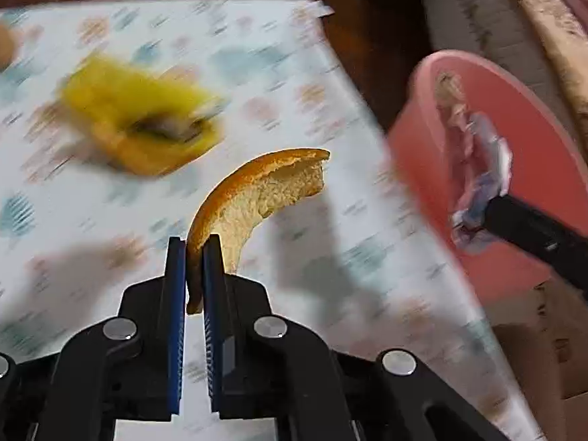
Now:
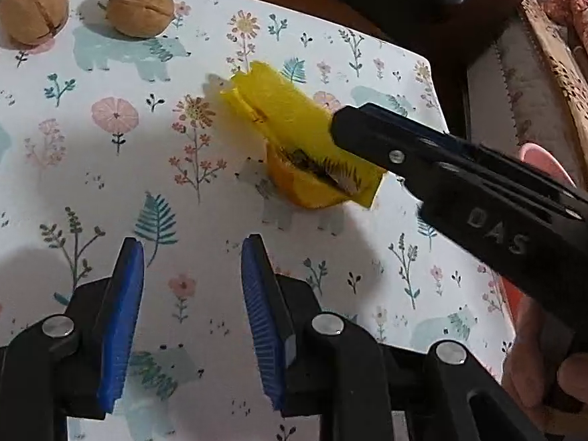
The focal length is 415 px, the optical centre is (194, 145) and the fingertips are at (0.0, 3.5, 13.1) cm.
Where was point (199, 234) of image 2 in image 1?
[53, 217]
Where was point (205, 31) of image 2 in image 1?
[56, 46]
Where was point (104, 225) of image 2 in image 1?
out of view
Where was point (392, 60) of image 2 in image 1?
[263, 13]
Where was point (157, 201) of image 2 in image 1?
[17, 197]
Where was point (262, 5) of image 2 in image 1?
[113, 5]
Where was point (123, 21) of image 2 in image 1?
out of view
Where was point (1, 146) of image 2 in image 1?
out of view
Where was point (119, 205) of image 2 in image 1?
out of view
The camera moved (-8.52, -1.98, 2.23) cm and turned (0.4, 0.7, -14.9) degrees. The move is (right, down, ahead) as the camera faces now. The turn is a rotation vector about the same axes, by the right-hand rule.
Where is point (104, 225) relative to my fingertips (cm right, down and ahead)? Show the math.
Match in image 1: out of view, so can't triangulate
Depth by eye: about 16.4 cm
Right of the camera: about -3.7 cm
Down from the camera: about 3.3 cm
From the fingertips = (right, down, depth) - fingertips = (-3.7, 3.3, 16.4) - (0.0, 3.5, 13.1) = (-3.7, -0.2, 3.3) cm
Between the fingers? no
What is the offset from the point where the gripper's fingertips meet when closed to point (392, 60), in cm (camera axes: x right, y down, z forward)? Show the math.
Match in image 1: (263, 13)
Lens distortion: too large to triangulate
Depth by eye: about 31.1 cm
Right of the camera: about 16.4 cm
Down from the camera: about -7.0 cm
From the fingertips = (right, down, depth) - fingertips = (16.4, -7.0, 31.1) - (0.0, 3.5, 13.1) = (16.4, -10.5, 18.0) cm
Between the fingers? no
